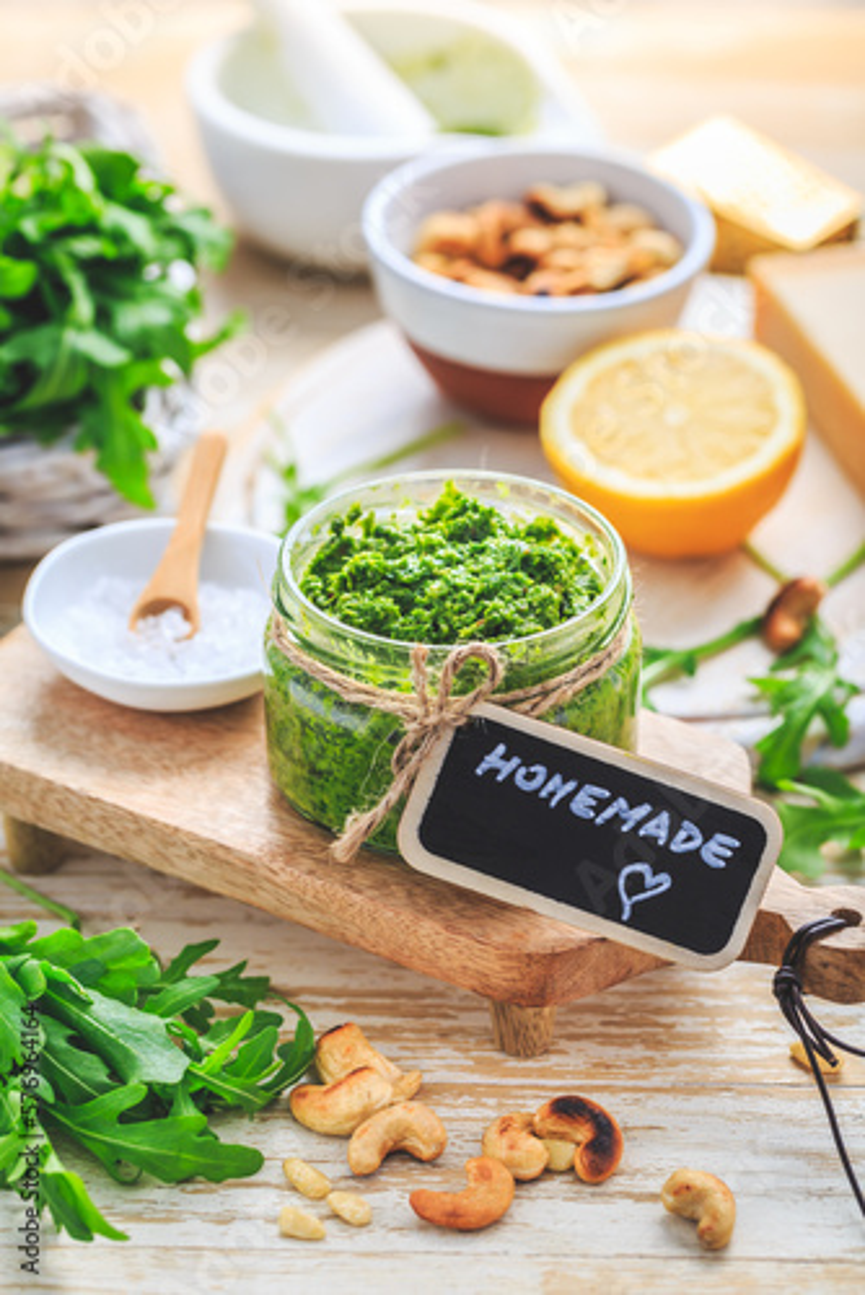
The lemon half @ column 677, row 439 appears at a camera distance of 636mm.
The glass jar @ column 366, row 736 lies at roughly 473mm from the camera.
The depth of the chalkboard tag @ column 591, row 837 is 462mm.
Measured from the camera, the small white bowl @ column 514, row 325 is 659mm away.
